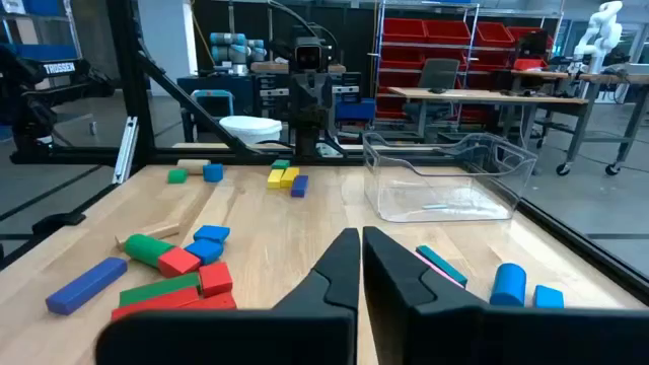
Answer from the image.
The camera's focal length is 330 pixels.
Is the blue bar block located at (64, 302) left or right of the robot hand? Left.
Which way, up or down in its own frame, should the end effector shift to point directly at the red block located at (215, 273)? Down.
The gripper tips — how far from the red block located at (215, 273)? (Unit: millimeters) 291 millimeters.
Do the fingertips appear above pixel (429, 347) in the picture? Yes.
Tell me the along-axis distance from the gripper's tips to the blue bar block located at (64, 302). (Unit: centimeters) 16.0 centimeters.
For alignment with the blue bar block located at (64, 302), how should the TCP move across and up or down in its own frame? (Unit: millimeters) Left: 267 millimeters, then down: 164 millimeters.
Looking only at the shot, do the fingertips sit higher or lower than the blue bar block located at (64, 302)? Higher.
